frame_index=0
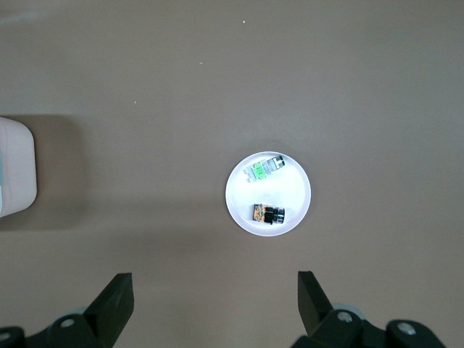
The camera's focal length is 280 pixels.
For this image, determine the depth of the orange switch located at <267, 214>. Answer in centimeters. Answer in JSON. {"result_cm": 60.1}
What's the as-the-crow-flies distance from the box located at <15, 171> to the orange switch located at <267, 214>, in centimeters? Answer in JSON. {"result_cm": 50.9}
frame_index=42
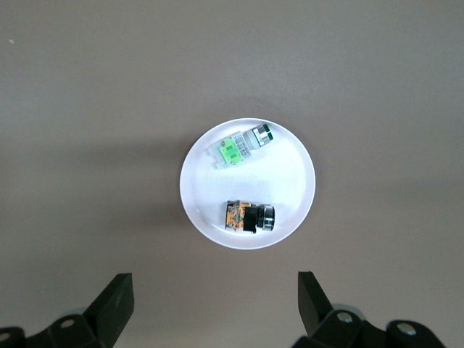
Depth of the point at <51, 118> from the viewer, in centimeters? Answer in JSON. {"result_cm": 37.4}
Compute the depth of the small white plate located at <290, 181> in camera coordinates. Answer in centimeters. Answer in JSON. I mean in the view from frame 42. {"result_cm": 39.9}
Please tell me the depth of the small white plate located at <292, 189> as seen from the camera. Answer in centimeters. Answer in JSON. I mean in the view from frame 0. {"result_cm": 62.3}
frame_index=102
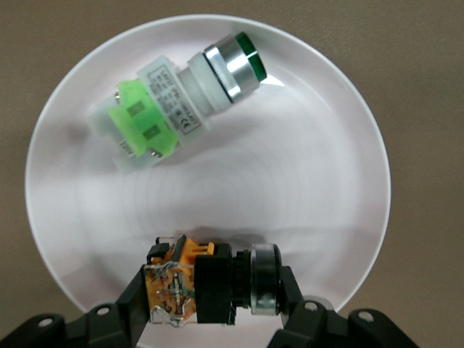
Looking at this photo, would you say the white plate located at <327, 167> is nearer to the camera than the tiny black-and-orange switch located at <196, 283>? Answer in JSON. {"result": false}
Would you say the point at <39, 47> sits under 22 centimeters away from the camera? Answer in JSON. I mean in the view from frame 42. {"result": false}
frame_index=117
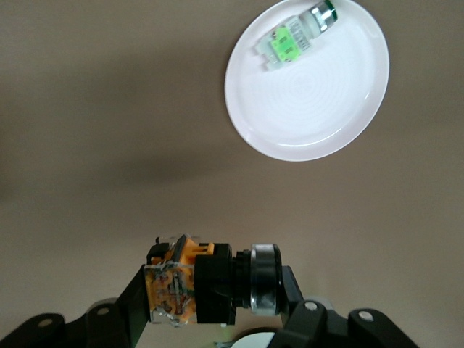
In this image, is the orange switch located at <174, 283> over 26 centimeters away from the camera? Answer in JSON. {"result": false}
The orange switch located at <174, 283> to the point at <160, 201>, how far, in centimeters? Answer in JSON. {"result_cm": 28.7}
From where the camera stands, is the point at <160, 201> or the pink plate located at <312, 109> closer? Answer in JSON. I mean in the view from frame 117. {"result": "pink plate located at <312, 109>"}
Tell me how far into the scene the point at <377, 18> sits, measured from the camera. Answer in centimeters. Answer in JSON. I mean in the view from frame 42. {"result_cm": 35.6}
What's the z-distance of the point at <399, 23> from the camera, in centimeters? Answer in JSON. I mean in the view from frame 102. {"result_cm": 13.9}
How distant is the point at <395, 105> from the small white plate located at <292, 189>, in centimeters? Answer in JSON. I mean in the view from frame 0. {"result_cm": 29.5}
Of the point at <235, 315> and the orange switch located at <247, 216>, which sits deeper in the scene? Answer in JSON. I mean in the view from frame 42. {"result": "point at <235, 315>"}
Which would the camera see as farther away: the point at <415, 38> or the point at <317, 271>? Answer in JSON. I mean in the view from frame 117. {"result": "point at <317, 271>"}
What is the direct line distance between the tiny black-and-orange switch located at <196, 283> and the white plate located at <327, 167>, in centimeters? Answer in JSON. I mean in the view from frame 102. {"result_cm": 9.1}
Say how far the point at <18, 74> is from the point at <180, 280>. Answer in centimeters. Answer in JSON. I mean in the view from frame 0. {"result_cm": 58.3}
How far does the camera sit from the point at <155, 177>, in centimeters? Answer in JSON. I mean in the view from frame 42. {"result_cm": 39.6}
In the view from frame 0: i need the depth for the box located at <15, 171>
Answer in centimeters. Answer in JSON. {"result_cm": 54.0}
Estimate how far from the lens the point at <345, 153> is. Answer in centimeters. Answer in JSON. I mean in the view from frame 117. {"result_cm": 38.0}
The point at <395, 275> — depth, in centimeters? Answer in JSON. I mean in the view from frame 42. {"result_cm": 43.8}
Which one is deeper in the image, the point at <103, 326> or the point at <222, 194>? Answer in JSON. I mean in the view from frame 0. {"result": "point at <222, 194>"}
